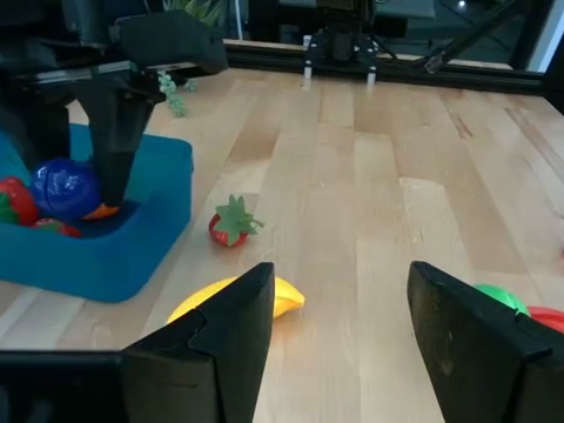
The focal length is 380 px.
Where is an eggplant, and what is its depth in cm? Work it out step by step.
Pixel: (67, 189)
Opposite edges: (66, 159), (66, 220)
Apparent size = 220 - 159 = 61 px
Actual size: about 3.6 cm
Depth = focal length * actual size / apparent size = 380 * 3.6 / 61 = 22.4 cm
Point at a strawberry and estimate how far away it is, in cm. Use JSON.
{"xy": [4, 200], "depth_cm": 28.1}
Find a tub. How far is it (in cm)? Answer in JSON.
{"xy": [152, 240], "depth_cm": 26.5}
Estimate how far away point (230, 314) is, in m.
0.07
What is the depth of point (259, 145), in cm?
44.4
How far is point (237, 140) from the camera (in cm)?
45.2
